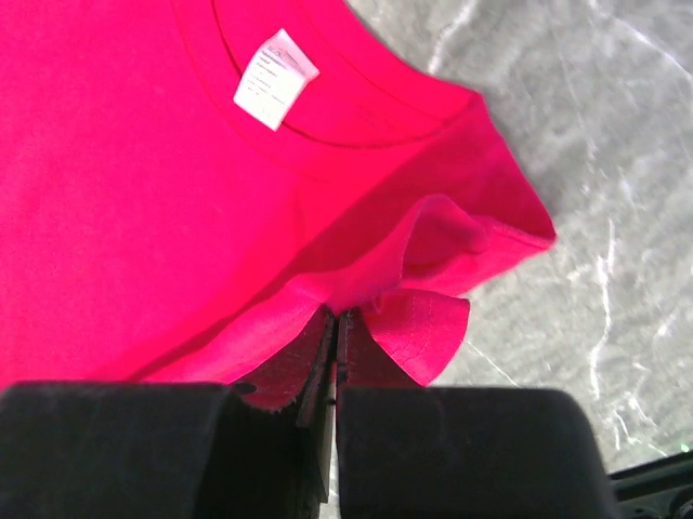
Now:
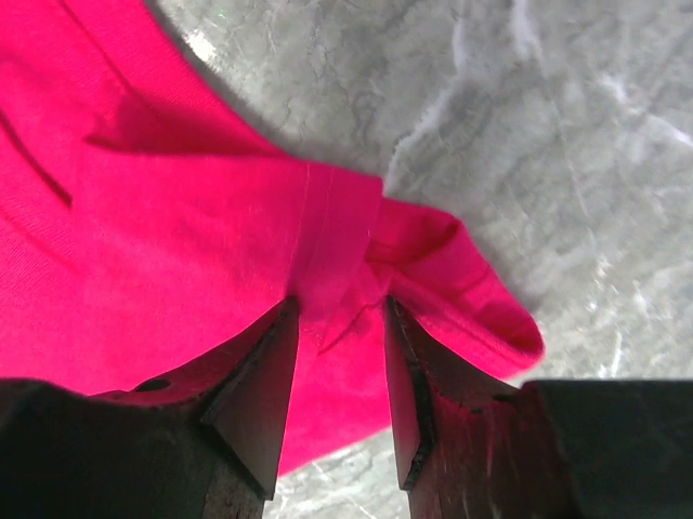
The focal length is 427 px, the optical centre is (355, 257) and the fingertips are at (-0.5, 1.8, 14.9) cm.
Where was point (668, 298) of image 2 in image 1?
[649, 188]
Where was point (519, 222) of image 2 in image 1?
[525, 102]
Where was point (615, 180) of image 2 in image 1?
[594, 70]
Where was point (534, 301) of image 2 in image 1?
[538, 179]
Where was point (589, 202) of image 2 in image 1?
[576, 88]
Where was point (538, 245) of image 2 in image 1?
[540, 124]
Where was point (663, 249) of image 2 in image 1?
[638, 136]
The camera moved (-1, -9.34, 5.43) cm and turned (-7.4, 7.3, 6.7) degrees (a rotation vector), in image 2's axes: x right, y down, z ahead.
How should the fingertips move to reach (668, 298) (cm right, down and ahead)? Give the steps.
In image 1: (649, 188)
Lens distortion: small
Corrected for the turn = (649, 188) rotated by (7.4, -7.3, -6.7) degrees = (571, 107)
Shift in y = 107 - 298 = -191 px
Pixels from centre = 107 - 257 = -150 px
Depth = (focal length * move down - pixels from centre * move ahead) / shift = (427 * (-9.34) - (-150) * 5.43) / (-191) = (-3988.18 - (-814.5)) / (-191) = -3173.68 / (-191) = 16.6 cm
Right of the camera ≈ 12.4 cm
Down from the camera ≈ 1.6 cm
Offset = (right, down, depth) - fingertips = (12.4, 1.6, 16.6) - (-0.5, 1.8, 14.9) = (12.9, -0.2, 1.7) cm
Would the fingertips close on that exact spot? no
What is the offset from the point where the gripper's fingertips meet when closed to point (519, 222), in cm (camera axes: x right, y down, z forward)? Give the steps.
In image 1: (525, 102)
Lens distortion: small
Corrected for the turn = (525, 102) rotated by (7.4, -7.3, -6.7) degrees = (450, 27)
Shift in y = 27 - 222 = -195 px
Pixels from centre = 27 - 257 = -230 px
Depth = (focal length * move down - pixels from centre * move ahead) / shift = (427 * (-9.34) - (-230) * 5.43) / (-195) = (-3988.18 - (-1248.9)) / (-195) = -2739.28 / (-195) = 14.0 cm
Right of the camera = (x - centre x) * depth / focal length = (519 - 355) * 14.0 / 427 = 5.4 cm
Down from the camera = (y - centre y) * depth / focal length = (222 - 257) * 14.0 / 427 = -1.1 cm
Offset = (right, down, depth) - fingertips = (5.4, -1.1, 14.0) - (-0.5, 1.8, 14.9) = (5.9, -2.9, -0.9) cm
Would the fingertips close on that exact spot? no
